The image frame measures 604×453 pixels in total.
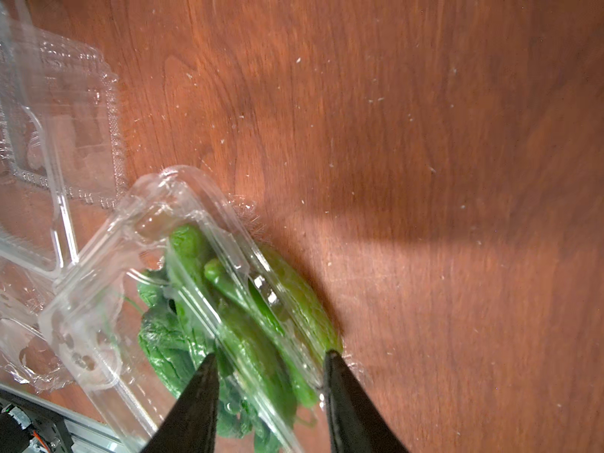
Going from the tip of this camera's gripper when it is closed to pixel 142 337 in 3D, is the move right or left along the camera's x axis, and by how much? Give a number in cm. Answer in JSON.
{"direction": "left", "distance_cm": 9.4}

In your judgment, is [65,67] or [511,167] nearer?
[511,167]

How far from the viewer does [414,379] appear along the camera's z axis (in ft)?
0.503

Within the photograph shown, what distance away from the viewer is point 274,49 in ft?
0.379

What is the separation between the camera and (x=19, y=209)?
0.674 ft

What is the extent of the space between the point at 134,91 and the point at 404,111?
0.147 meters

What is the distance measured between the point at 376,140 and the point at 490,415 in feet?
0.494

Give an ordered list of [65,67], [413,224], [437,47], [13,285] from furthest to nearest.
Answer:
[13,285] → [65,67] → [413,224] → [437,47]

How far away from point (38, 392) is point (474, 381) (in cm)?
50.3

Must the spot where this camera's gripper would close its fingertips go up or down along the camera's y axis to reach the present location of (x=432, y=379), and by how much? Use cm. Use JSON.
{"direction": "down", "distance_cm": 2.9}

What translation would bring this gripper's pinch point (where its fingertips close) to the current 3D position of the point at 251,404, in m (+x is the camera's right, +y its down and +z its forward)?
(-0.020, 0.042, 0.045)

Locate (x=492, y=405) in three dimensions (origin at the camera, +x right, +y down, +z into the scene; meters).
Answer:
(0.100, 0.088, 0.146)

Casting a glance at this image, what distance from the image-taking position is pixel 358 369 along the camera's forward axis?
161 millimetres

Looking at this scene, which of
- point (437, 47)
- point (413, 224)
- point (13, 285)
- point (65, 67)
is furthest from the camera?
point (13, 285)

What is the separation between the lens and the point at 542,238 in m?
0.115

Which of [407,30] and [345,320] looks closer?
[407,30]

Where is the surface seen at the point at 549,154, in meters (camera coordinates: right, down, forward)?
(0.092, -0.025, 0.105)

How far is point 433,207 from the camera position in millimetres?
121

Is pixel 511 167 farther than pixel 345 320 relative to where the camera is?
No

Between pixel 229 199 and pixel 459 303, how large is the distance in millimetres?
130

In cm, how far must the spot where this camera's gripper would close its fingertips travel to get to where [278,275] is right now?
5.8

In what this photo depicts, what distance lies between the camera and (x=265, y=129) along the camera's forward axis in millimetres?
128

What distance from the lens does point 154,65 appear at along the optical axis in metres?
0.132

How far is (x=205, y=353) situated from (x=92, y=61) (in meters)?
0.175

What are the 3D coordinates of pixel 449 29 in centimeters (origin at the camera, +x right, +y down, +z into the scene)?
(5.4, -6.8, 10.0)

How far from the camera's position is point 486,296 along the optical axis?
5.04 inches

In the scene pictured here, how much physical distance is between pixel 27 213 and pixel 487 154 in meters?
0.333
